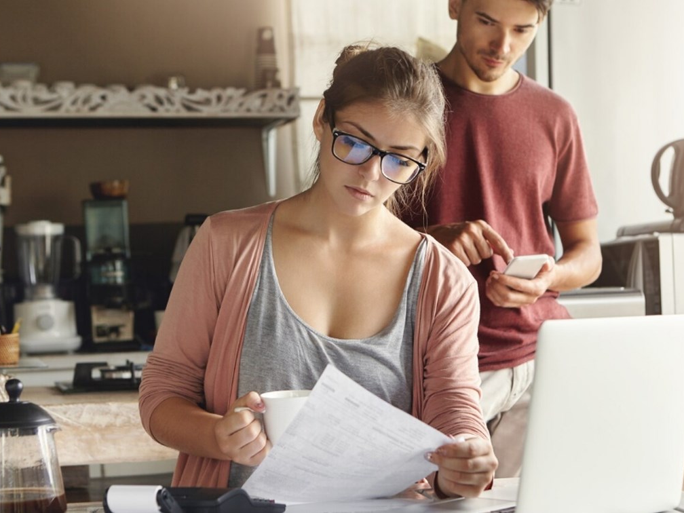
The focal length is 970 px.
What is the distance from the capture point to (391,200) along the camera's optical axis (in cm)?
155

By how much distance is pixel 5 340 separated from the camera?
7.33 feet

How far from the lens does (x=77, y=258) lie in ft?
11.8

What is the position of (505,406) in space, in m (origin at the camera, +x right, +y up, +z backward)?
(0.33, -0.30, -1.93)

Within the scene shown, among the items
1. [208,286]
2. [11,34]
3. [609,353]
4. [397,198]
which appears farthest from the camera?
[11,34]

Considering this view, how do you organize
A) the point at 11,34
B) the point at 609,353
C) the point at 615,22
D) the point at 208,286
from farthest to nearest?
the point at 11,34 > the point at 615,22 > the point at 208,286 > the point at 609,353

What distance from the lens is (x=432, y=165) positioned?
137cm

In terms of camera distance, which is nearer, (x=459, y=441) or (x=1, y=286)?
(x=459, y=441)

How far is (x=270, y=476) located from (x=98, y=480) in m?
2.77

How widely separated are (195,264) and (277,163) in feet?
8.71

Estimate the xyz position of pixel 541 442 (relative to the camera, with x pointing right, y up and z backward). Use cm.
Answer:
(20, -18, -96)

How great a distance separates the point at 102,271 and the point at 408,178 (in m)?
2.37

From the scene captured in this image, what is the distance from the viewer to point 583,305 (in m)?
2.32

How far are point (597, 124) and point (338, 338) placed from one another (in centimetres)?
192

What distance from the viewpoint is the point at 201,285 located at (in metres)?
1.26

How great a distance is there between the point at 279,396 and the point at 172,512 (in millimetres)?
190

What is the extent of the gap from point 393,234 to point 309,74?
265 cm

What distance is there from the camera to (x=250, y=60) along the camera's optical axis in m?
3.86

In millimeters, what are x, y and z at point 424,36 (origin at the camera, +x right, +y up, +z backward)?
(334, 890, -3912)

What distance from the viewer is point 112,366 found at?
206 centimetres

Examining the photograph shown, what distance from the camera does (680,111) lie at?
3010 millimetres
